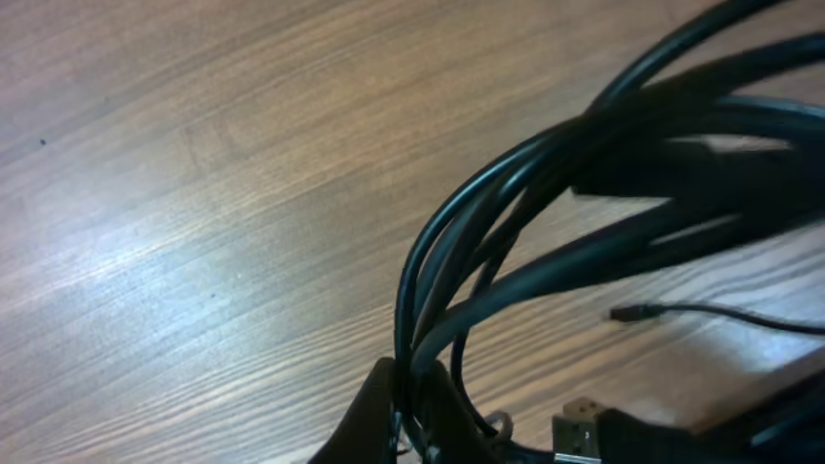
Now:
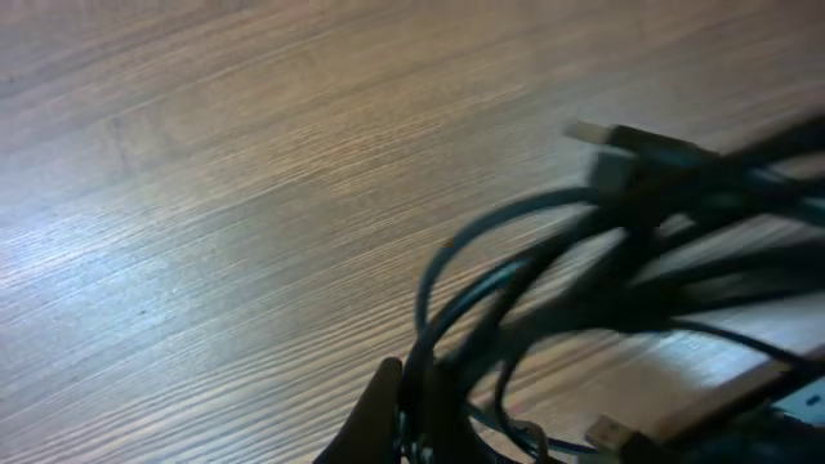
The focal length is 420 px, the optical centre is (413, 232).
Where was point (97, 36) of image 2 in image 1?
[172, 58]
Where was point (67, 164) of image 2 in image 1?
[149, 168]
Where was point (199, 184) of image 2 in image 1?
[258, 182]
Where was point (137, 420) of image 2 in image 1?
[209, 392]
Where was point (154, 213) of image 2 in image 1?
[220, 208]
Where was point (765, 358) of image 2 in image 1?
[821, 343]
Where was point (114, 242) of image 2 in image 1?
[187, 235]
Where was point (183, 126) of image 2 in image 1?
[244, 131]
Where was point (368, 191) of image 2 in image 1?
[408, 182]
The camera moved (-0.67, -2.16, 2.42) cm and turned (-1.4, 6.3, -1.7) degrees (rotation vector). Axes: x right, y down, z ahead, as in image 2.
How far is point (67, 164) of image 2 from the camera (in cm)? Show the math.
Match in image 1: (149, 168)
Lens distortion: small
Without the rotation = (149, 168) rotated by (1.4, -6.3, 1.7) degrees = (81, 143)
Shift in y = 143 - 164 = -21 px
Pixels from centre = 143 - 232 = -89 px
Depth = (focal length · move down - pixels from centre · move ahead) / shift = (420 · (-2.16) - (-89) · 2.42) / (-21) = (-907.2 - (-215.38)) / (-21) = -691.82 / (-21) = 32.9 cm
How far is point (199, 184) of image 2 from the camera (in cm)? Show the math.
Match in image 1: (258, 182)
Lens distortion: small
Without the rotation = (258, 182) rotated by (1.4, -6.3, 1.7) degrees = (204, 163)
Shift in y = 163 - 184 = -21 px
Pixels from centre = 163 - 232 = -69 px
Depth = (focal length · move down - pixels from centre · move ahead) / shift = (420 · (-2.16) - (-69) · 2.42) / (-21) = (-907.2 - (-166.98)) / (-21) = -740.22 / (-21) = 35.2 cm
